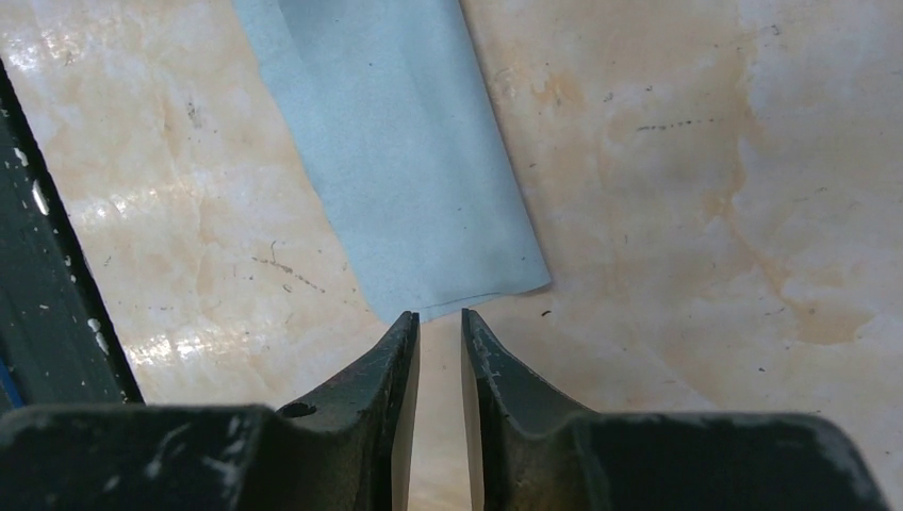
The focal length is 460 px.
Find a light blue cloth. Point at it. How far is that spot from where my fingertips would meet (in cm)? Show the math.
Where the fingertips would meet: at (439, 322), depth ≈ 14.9 cm
Light blue cloth: at (371, 75), depth ≈ 15.4 cm
Ahead = object depth - fingertip depth = 15.4 - 14.9 = 0.5 cm
Right of the fingertips ≈ -2.3 cm
Down from the fingertips ≈ -8.2 cm
Distance = √(ahead² + right² + down²) = √(0.5² + (-2.3)² + (-8.2)²) = 8.5 cm
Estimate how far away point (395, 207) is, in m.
0.16
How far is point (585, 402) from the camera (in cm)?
16.9
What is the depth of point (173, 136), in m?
0.18
